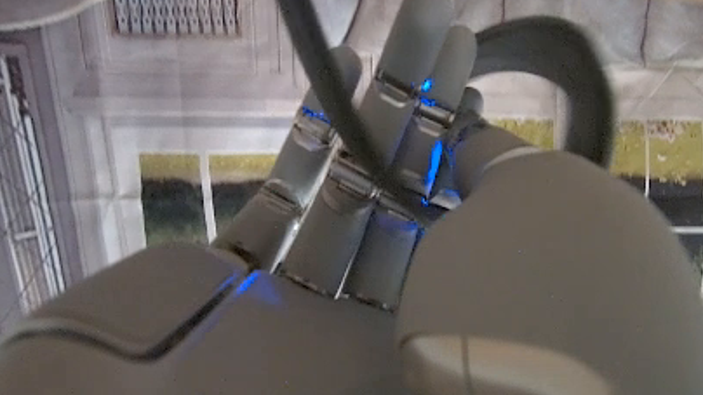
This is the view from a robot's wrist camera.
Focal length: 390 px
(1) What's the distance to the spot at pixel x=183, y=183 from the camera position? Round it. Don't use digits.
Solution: Forty-nine centimetres
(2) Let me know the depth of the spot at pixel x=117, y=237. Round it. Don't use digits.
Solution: Fifty centimetres
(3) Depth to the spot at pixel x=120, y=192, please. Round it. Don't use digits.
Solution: Forty-nine centimetres
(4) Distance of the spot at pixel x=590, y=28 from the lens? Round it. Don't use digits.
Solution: Forty-six centimetres
